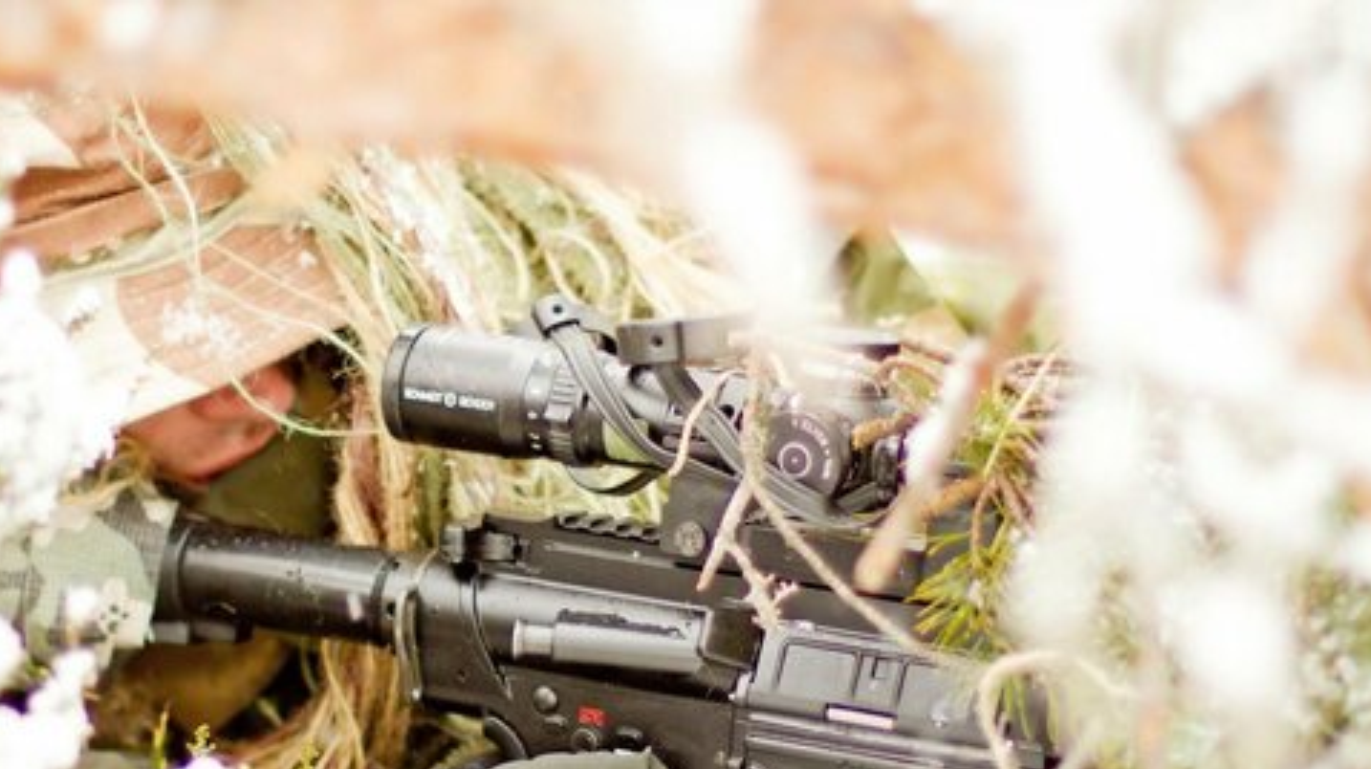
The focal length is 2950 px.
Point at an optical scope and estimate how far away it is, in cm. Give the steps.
Location: (641, 406)
Edge pixels: (388, 365), (899, 440)
Size in the image = sqrt((899 - 388)^2 + (440 - 365)^2) = 516 px
Physical size: about 18.2 cm
Distance from the camera = focal length * physical size / size in the image = 2950 * 18.2 / 516 = 104.1 cm
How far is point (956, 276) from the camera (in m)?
1.27
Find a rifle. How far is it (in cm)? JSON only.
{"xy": [675, 632], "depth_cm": 106.1}
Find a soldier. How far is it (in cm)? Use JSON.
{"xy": [228, 449], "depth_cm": 122.1}
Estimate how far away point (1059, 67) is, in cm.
67.6
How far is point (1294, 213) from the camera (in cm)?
69.1
